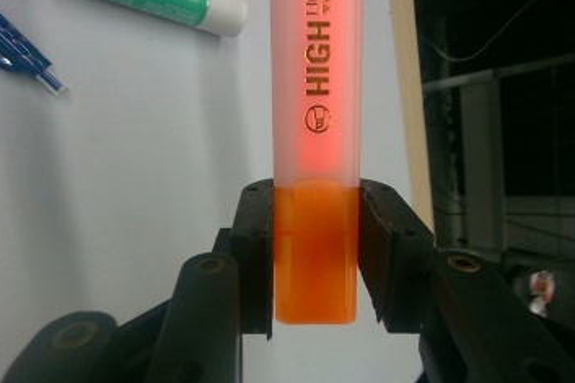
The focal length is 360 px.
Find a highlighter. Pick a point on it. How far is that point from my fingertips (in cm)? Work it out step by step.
Where the fingertips would meet: pixel (310, 209), depth ≈ 11.2 cm
Highlighter: pixel (315, 18), depth ≈ 7.6 cm
Forward = object depth − fingertip depth = 7.6 − 11.2 = -3.6 cm
Right of the fingertips ≈ -0.2 cm
Down from the fingertips ≈ -4.3 cm
Distance = √(forward² + right² + down²) = √((-3.6)² + (-0.2)² + (-4.3)²) = 5.6 cm
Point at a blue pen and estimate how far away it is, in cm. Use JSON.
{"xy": [8, 49], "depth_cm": 13.9}
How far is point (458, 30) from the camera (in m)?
1.494
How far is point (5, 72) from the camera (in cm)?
14.5
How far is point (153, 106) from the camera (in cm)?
18.8
